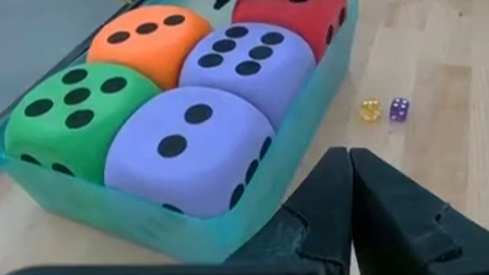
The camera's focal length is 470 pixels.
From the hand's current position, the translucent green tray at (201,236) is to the left.
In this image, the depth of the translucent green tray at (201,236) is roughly 25.2 cm.
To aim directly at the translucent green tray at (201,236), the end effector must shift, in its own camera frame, down.
